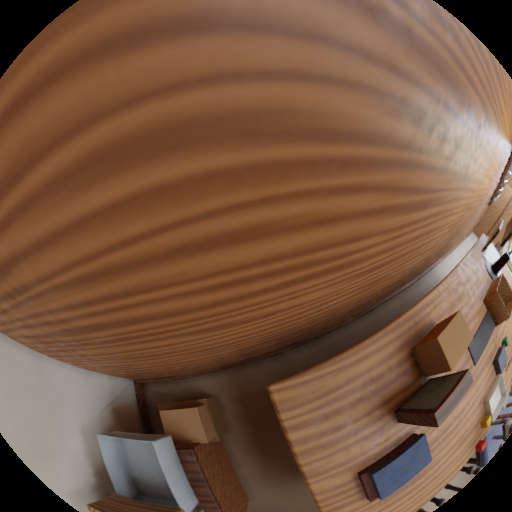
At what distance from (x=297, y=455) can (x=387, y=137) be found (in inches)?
32.48

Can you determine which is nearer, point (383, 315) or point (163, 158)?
point (163, 158)

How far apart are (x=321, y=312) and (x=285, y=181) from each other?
0.677 meters

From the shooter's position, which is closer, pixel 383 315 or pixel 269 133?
pixel 269 133

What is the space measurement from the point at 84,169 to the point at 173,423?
114.9 centimetres

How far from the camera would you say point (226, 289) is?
35.4 cm

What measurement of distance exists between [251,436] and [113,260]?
1376 mm

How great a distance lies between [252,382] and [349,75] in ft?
4.803

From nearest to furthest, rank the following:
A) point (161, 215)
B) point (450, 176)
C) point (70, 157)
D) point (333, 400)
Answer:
1. point (70, 157)
2. point (161, 215)
3. point (450, 176)
4. point (333, 400)

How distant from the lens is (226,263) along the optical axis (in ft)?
0.965

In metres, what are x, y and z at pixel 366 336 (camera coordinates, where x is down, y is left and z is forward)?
(0.636, -0.874, 1.210)

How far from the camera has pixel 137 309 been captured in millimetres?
315

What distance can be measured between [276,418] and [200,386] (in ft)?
1.913

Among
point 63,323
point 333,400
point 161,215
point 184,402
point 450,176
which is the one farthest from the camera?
point 184,402

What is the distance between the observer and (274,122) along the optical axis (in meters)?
0.151

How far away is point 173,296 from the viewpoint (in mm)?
319

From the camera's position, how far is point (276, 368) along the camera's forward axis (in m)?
1.155

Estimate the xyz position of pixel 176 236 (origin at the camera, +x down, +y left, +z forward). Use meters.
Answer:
(-0.025, 0.100, 0.222)

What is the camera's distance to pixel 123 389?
847 mm

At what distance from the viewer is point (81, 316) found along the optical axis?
273 millimetres

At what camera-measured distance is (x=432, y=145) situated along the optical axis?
0.683 feet

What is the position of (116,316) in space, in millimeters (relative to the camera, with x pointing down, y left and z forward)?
(131, 301, 312)

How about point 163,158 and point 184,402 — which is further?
point 184,402
